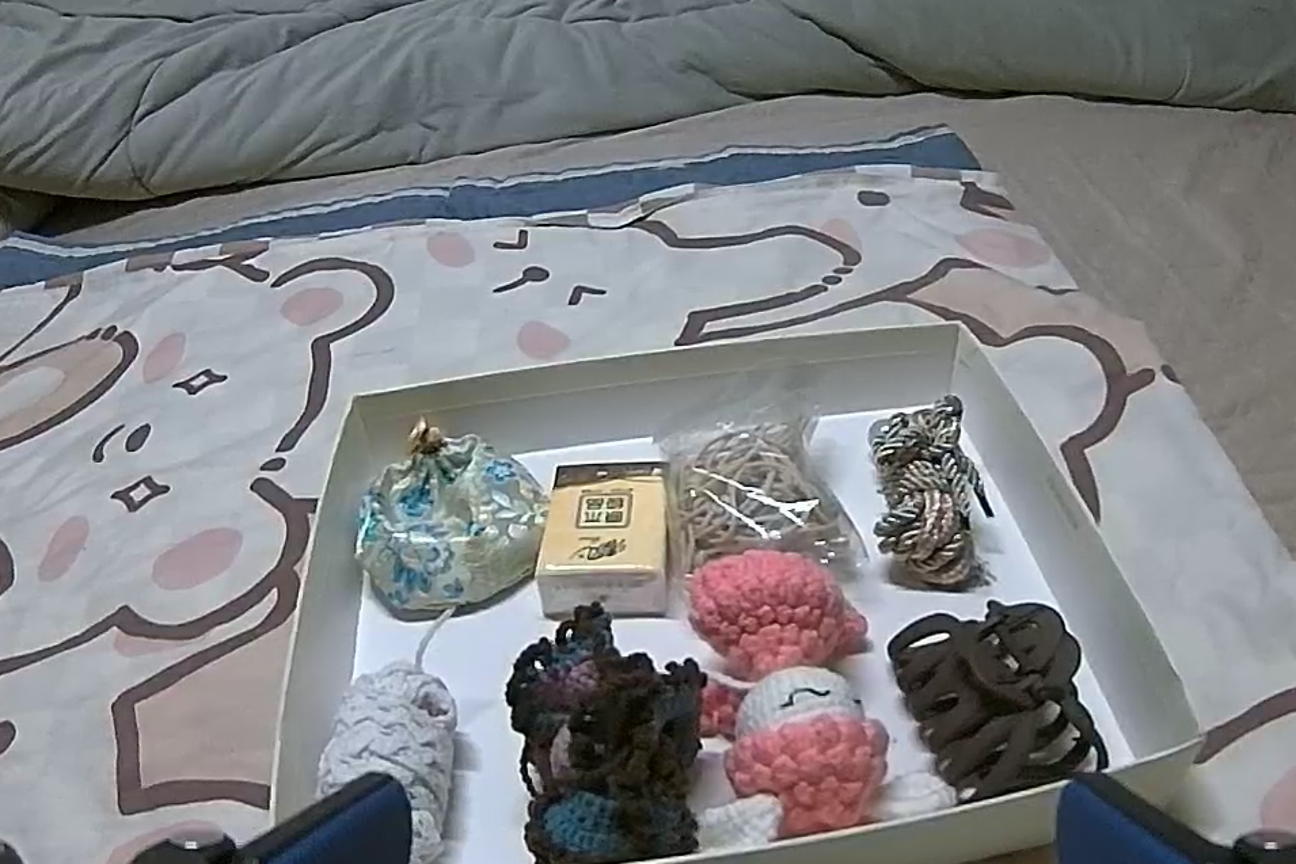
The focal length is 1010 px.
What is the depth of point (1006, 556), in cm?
45.1
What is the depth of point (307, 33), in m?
0.81
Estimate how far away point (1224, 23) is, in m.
0.89
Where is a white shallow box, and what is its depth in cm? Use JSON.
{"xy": [603, 407], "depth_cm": 50.6}
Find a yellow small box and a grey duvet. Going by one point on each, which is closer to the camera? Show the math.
Yellow small box: pixel (603, 541), depth ~ 42.5 cm
Grey duvet: pixel (204, 22), depth ~ 79.3 cm
Depths: 42.5 < 79.3
Closer: yellow small box
